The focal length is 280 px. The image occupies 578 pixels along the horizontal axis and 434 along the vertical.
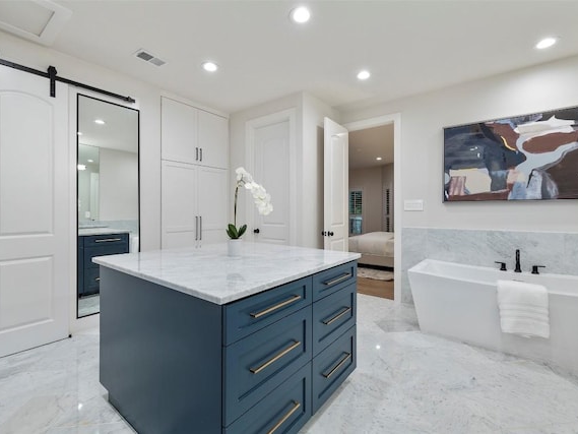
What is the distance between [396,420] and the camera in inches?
61.3

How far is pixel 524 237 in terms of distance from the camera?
9.14ft

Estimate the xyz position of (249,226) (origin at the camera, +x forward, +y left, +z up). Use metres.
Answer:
(3.91, 0.57, -0.13)

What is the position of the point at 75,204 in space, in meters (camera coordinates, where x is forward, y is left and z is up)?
(2.54, 1.99, 0.11)

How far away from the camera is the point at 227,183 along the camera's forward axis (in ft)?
13.3

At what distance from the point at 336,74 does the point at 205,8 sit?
1.46m

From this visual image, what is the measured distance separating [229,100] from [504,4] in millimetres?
2779

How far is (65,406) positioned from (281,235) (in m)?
2.46

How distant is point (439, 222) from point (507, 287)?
44.2 inches

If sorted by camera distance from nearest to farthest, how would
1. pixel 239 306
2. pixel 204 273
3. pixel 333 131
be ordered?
pixel 239 306 < pixel 204 273 < pixel 333 131

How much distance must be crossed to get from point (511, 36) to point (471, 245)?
194 cm

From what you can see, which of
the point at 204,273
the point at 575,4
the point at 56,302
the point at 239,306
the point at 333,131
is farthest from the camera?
the point at 333,131

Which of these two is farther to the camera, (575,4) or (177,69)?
(177,69)

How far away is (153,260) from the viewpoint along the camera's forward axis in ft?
5.31

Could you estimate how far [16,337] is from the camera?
2195 mm

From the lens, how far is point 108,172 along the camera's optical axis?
9.18ft

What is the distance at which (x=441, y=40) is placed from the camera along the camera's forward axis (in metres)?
2.32

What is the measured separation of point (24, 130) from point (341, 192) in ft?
10.7

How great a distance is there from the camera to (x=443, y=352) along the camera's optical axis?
233cm

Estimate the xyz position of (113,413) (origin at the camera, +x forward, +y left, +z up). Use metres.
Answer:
(1.55, 1.00, -1.11)

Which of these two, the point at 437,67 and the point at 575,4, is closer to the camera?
the point at 575,4

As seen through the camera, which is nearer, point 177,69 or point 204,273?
point 204,273

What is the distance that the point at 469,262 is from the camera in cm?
306
